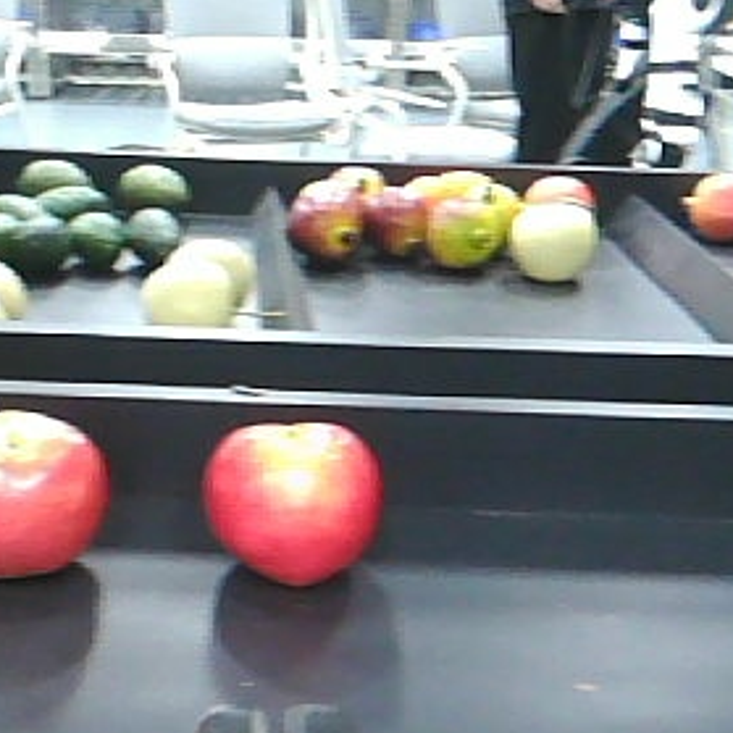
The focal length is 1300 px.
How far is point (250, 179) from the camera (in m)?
1.587
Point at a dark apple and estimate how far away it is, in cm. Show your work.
Pixel: (292, 489)
Opposite edges: (203, 503), (379, 503)
Size in the image = 379 - 203 = 176 px
Real size ≈ 9.9 cm
Depth = focal length · real size / size in the image = 1300 · 9.9 / 176 = 73.1 cm
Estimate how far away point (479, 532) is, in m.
0.817
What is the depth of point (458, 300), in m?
1.280
